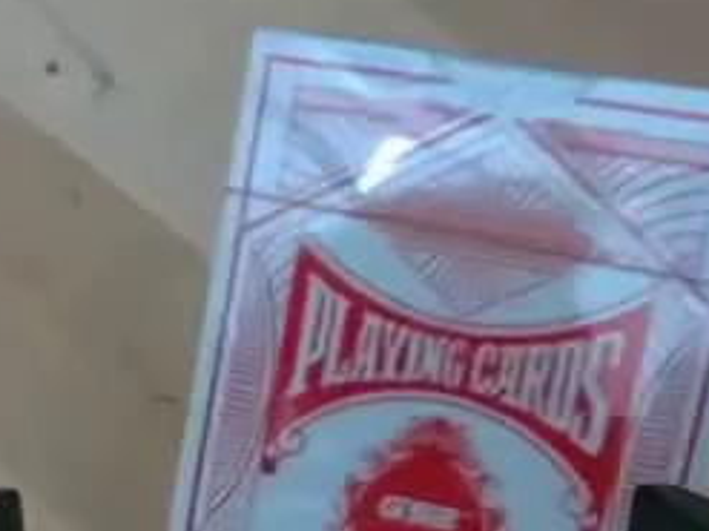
Q1. If I'm looking through this camera, how far away is the red-and-white playing-card box at pixel (x=460, y=403)?
A1. 11.5 cm

Q2. I'd like the distance from the camera to the point at (x=584, y=526).
A2. 11.3 cm

Q3. Estimate the camera's range to the point at (x=64, y=268).
A3. 14.0 cm

Q4. What's the distance to the point at (x=495, y=30) from the camera position?
A4. 13.4 cm

Q5. Is the camera more than 8 cm away from the point at (x=678, y=47)?
A5. yep

Q6. Judging from the image, how far is the red-and-white playing-card box at pixel (x=460, y=403) from the point at (x=190, y=245)?
A6. 4.8 cm

Q7. What's the 3D distance the point at (x=348, y=1) to the point at (x=678, y=47)?
A7. 4.4 cm

